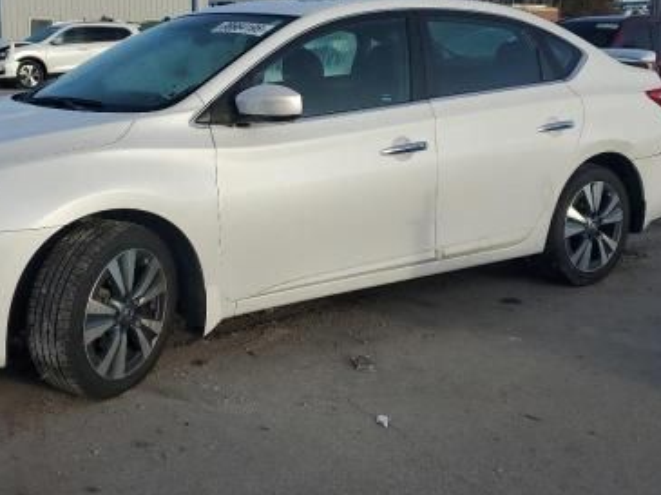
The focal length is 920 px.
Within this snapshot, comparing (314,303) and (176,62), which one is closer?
(176,62)

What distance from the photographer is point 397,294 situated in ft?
17.5

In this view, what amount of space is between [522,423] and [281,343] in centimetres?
126

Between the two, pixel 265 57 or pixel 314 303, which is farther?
pixel 314 303

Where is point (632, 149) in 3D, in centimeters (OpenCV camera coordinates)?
(177, -58, 556)

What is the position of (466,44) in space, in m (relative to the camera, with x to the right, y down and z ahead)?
(0.72, -1.09, 4.95)

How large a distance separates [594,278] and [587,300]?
273 millimetres

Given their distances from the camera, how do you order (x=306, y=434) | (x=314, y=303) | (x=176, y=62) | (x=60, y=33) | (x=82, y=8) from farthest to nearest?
(x=82, y=8), (x=60, y=33), (x=314, y=303), (x=176, y=62), (x=306, y=434)

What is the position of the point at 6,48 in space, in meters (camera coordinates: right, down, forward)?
(-8.05, -4.95, 22.01)

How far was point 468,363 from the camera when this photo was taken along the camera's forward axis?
4.34 m

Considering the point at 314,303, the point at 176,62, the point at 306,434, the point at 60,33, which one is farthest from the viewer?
the point at 60,33

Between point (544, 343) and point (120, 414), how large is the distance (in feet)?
7.03

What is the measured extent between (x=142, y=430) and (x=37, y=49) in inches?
820

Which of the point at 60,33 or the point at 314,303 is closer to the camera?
the point at 314,303

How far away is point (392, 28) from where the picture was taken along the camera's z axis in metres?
4.62

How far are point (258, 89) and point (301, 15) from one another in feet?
2.33

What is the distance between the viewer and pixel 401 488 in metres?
3.20

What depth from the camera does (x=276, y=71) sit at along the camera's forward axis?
4161 millimetres

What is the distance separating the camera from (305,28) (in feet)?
14.0

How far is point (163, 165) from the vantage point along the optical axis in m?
3.72

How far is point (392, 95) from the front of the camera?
4544 millimetres

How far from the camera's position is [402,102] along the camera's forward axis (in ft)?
15.0

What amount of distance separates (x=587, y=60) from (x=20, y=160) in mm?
3472
